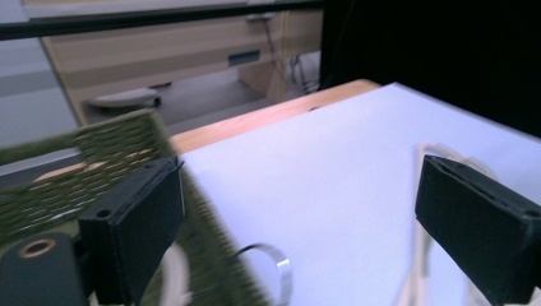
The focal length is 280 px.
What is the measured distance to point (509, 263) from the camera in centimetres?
6.2

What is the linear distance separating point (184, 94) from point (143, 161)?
1799mm

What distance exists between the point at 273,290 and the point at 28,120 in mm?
1379

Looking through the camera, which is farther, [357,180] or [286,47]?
[286,47]

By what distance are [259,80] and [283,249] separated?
1.835 m

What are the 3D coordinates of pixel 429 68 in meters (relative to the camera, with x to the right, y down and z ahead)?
(0.613, -0.329, 1.064)

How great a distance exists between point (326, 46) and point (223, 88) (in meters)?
0.908

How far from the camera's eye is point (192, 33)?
1.386 metres

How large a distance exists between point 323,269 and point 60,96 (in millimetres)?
1350

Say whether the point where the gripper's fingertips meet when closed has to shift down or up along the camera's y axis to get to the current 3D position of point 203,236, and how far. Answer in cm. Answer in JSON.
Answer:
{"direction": "down", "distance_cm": 7.3}

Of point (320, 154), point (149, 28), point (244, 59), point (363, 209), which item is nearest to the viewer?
point (363, 209)

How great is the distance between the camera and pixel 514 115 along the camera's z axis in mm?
856

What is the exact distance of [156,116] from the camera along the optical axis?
0.328 meters

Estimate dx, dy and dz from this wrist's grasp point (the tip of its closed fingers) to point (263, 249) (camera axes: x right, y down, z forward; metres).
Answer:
(-0.018, 0.105, 0.210)

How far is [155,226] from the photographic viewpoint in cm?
7.8

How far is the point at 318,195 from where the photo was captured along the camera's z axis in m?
0.397

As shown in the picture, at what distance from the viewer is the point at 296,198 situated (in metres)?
0.392

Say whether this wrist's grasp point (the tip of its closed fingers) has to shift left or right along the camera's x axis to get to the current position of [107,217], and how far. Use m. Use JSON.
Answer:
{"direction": "left", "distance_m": 0.045}

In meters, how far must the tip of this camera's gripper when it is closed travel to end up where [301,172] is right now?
0.326

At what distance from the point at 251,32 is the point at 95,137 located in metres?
1.407

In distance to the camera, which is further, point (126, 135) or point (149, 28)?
point (149, 28)

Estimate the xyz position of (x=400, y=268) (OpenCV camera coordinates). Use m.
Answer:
(0.144, 0.129, 0.307)

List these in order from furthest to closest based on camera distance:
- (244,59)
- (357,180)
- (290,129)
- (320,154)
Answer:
1. (244,59)
2. (290,129)
3. (320,154)
4. (357,180)

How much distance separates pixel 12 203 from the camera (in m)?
0.304

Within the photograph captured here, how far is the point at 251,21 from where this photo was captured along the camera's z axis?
1519 millimetres

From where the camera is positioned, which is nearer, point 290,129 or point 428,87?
point 290,129

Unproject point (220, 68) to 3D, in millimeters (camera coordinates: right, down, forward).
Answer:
(-289, -483, 1573)
